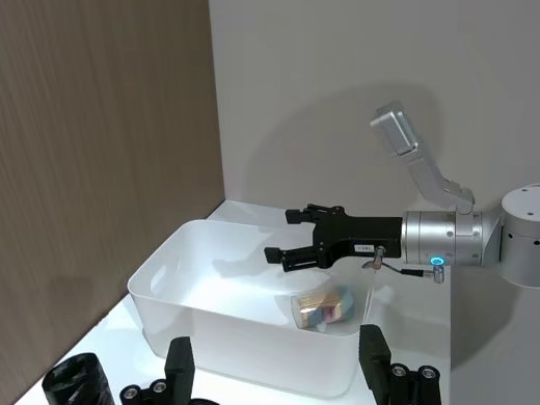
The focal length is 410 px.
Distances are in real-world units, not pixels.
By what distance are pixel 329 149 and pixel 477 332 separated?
1.707ft

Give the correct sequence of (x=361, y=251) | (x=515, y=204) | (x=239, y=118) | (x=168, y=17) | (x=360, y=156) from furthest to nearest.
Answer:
1. (x=239, y=118)
2. (x=360, y=156)
3. (x=168, y=17)
4. (x=361, y=251)
5. (x=515, y=204)

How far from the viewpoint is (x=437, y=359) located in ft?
1.799

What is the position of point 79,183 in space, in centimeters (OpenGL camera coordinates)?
(-26.0, 2.6, -55.1)

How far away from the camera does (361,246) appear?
0.444 meters

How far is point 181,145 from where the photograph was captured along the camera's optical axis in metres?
0.772

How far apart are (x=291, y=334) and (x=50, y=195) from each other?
13.53 inches

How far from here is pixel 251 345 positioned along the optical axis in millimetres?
472

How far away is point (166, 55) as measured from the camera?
69.0cm

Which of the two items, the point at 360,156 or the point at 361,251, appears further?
the point at 360,156

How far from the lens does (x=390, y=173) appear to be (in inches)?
31.63

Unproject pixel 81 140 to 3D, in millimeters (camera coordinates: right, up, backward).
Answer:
(-253, 83, -543)

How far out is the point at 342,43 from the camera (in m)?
0.730

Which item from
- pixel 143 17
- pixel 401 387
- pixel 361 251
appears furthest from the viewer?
pixel 143 17

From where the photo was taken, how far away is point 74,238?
55.4cm

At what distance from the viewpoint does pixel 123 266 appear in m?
0.661

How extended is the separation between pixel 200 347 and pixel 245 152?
492 mm

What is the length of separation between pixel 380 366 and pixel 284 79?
0.704m

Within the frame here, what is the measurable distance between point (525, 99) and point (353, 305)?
434mm

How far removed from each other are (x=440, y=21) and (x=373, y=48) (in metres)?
0.111

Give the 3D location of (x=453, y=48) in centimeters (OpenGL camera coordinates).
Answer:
(29.8, 25.1, -67.4)

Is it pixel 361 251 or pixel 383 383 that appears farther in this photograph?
pixel 361 251

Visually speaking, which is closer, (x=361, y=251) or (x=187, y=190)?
(x=361, y=251)
